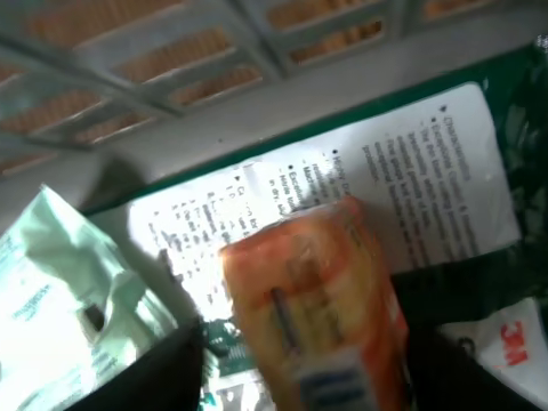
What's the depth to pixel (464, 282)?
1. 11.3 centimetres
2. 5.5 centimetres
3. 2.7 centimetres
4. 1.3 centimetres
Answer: 1
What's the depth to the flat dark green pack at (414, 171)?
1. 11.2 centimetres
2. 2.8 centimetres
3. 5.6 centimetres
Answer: 1
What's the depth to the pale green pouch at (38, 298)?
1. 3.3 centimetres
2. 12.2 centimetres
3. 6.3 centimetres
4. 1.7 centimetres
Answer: 2
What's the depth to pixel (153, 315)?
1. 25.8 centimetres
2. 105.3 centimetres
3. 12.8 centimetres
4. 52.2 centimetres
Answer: 3
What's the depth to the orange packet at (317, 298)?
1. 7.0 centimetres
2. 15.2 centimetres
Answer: 1
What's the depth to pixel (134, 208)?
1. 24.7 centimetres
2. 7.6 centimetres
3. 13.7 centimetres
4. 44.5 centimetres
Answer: 3
